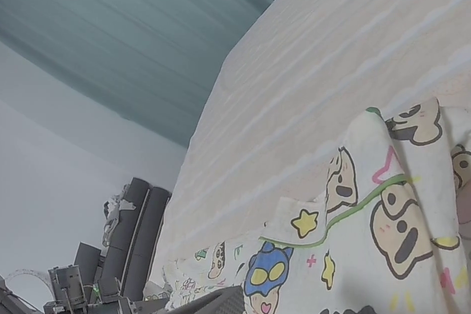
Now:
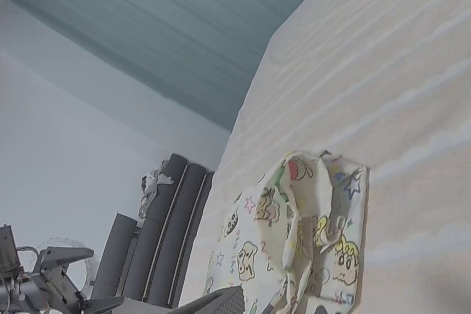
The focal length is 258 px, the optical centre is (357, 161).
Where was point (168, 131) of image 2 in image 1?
[131, 155]
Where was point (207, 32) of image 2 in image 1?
[164, 51]
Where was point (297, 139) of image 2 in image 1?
[229, 183]
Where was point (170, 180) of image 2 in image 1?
[131, 206]
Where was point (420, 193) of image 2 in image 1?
hidden
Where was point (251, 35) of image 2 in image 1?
[209, 54]
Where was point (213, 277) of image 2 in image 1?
out of view
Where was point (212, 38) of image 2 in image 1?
[170, 57]
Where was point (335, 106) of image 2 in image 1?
[262, 151]
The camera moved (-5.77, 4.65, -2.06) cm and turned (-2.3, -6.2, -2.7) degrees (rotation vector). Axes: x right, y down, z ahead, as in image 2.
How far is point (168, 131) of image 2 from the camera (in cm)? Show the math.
In image 1: (131, 155)
Lens distortion: too large to triangulate
Depth ≈ 189.0 cm
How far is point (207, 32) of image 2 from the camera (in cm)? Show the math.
In image 1: (164, 51)
Lens distortion: too large to triangulate
Depth ≈ 155.7 cm
